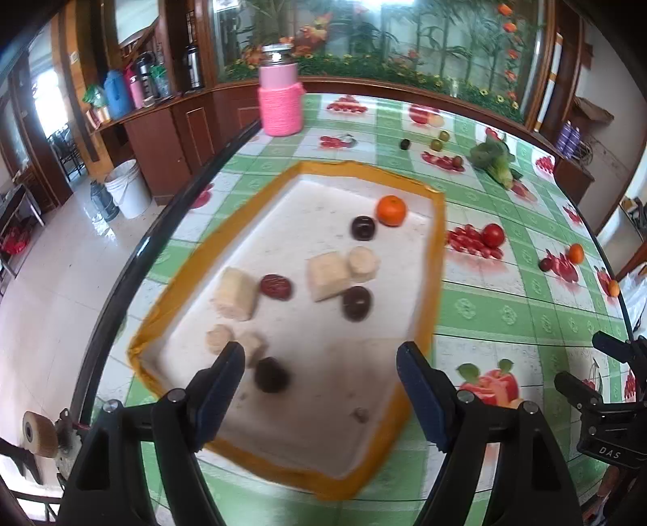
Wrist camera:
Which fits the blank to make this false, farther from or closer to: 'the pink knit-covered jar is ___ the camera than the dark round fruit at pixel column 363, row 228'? closer to
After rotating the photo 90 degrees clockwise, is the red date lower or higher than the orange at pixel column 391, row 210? higher
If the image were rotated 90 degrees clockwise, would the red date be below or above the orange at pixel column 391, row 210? above
